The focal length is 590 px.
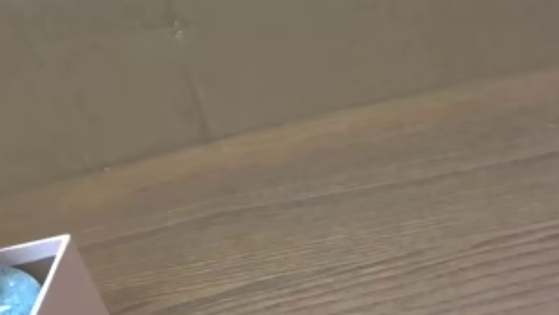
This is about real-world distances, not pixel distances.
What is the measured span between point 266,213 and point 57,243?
0.206 metres

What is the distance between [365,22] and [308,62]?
0.067 meters

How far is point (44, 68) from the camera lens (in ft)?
1.960

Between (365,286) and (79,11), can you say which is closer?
(365,286)

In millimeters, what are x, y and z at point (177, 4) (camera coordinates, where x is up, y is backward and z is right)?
(150, -574, -101)

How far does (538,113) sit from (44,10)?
0.469m

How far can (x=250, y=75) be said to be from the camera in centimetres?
61.0

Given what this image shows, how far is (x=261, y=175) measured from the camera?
54.6 cm

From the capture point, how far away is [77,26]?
579 mm

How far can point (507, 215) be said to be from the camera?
0.415m

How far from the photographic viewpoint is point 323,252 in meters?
0.426

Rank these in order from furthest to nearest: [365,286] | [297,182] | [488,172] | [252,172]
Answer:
1. [252,172]
2. [297,182]
3. [488,172]
4. [365,286]

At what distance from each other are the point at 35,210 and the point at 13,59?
0.525 feet

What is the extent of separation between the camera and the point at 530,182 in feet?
1.455

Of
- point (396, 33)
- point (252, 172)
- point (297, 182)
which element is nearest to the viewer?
point (297, 182)

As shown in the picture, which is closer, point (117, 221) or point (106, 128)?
point (117, 221)

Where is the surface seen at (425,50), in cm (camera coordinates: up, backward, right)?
(10.7, -60.3, 14.3)

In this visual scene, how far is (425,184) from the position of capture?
473mm

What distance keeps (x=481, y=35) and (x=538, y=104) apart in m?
0.096

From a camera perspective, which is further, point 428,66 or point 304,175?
point 428,66

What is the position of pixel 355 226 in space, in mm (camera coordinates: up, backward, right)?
(-51, -444, 55)

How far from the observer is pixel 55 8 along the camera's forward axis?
22.46 inches

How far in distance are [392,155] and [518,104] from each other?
0.128 metres
